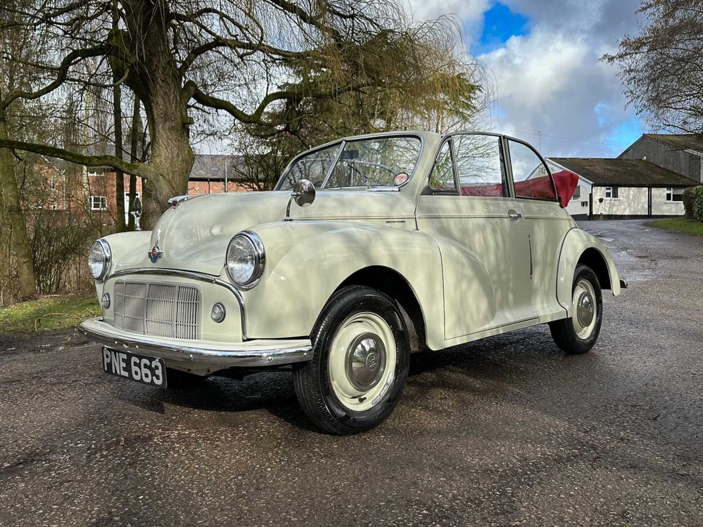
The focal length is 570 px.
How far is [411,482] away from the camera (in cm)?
251

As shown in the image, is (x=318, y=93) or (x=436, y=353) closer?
(x=436, y=353)

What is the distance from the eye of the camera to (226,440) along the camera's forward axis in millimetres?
3066

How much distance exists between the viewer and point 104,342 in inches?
126

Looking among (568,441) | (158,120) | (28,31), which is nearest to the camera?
(568,441)

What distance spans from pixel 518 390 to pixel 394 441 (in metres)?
1.25

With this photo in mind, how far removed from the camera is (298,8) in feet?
21.2

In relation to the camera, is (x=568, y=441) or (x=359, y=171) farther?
(x=359, y=171)

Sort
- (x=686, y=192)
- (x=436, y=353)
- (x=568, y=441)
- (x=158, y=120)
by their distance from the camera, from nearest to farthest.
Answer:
(x=568, y=441)
(x=436, y=353)
(x=158, y=120)
(x=686, y=192)

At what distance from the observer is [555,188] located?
505 centimetres

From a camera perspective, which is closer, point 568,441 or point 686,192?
point 568,441

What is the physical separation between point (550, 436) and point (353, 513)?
1301mm

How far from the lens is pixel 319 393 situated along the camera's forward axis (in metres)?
2.88

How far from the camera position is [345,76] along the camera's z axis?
7.11m

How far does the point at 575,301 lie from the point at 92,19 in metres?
5.94

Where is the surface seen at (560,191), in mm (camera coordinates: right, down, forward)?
(1909, -658, 5230)

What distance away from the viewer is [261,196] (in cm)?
362

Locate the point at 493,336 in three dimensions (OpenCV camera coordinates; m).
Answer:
(1.42, 0.73, 5.72)

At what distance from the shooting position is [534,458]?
2758 millimetres

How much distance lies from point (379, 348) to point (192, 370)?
3.34 ft

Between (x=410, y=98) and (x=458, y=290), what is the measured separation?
17.0 feet

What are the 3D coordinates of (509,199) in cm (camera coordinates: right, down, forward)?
(122, -50, 444)

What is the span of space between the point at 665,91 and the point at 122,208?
1922cm
